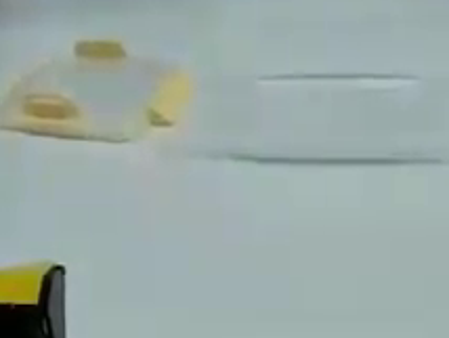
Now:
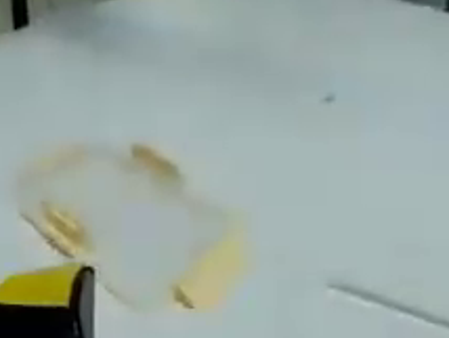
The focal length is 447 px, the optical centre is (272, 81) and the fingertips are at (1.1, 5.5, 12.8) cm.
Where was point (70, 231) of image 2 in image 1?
[54, 110]
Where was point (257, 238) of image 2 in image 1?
[196, 69]
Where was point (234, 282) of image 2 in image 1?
[192, 98]
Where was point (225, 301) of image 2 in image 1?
[191, 110]
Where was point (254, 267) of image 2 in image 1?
[202, 85]
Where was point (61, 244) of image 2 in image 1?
[48, 127]
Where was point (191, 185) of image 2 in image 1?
[134, 54]
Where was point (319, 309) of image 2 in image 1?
[261, 93]
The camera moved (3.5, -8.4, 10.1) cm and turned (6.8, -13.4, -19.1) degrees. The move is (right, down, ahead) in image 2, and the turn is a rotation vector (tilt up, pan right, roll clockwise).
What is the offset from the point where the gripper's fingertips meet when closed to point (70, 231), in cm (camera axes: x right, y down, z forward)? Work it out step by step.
Match in image 1: (54, 110)
Lens distortion: too large to triangulate
Depth: about 26.7 cm
Right of the camera: about -13.6 cm
Down from the camera: about 10.1 cm
From the fingertips = (right, down, depth) - fingertips = (-13.6, 10.1, 26.7) - (1.1, 5.5, 12.8) = (-14.7, 4.6, 13.9) cm
Between the fingers? no
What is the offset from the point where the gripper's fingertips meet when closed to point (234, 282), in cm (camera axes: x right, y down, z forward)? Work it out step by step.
Match in image 1: (192, 98)
Lens distortion: too large to triangulate
Depth: about 27.7 cm
Right of the camera: about -2.6 cm
Down from the camera: about 13.5 cm
From the fingertips = (right, down, depth) - fingertips = (-2.6, 13.5, 27.7) - (1.1, 5.5, 12.8) = (-3.7, 8.0, 14.9) cm
Between the fingers? no
